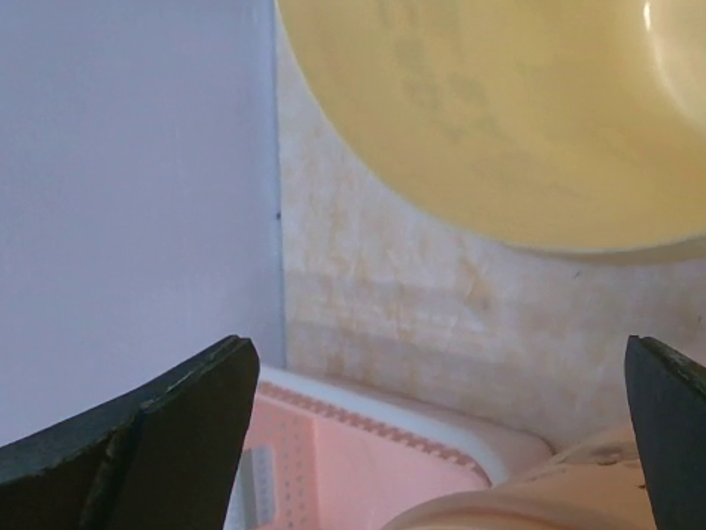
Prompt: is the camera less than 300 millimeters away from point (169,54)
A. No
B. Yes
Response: A

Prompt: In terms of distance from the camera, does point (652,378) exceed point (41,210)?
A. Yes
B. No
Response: B

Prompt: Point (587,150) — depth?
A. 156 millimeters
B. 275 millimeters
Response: B

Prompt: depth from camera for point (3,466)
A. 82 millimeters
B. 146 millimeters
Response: A

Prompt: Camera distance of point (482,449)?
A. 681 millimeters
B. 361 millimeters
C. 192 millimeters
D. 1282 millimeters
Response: B

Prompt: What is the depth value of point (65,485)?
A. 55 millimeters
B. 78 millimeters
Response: B

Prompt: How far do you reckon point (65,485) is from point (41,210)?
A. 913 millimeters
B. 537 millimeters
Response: B

